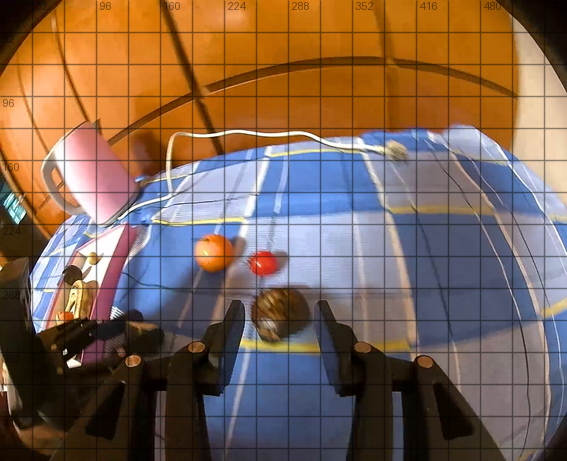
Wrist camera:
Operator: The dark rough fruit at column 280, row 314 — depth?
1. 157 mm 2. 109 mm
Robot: 1
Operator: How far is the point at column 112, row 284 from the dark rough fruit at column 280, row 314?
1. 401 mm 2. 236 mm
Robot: 2
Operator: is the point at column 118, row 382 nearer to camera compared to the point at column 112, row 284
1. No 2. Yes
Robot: 2
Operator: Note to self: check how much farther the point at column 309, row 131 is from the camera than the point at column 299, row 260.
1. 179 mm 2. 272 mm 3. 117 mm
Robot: 1
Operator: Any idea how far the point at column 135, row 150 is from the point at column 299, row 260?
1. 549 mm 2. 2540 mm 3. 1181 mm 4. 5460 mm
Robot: 1
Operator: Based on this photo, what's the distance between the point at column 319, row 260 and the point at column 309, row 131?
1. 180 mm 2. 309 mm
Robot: 2
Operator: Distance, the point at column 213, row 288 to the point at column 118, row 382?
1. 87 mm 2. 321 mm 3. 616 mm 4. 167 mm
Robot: 4
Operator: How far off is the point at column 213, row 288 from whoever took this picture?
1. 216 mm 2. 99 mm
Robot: 1
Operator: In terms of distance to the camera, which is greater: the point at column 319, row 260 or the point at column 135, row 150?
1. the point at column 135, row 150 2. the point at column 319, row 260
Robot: 1
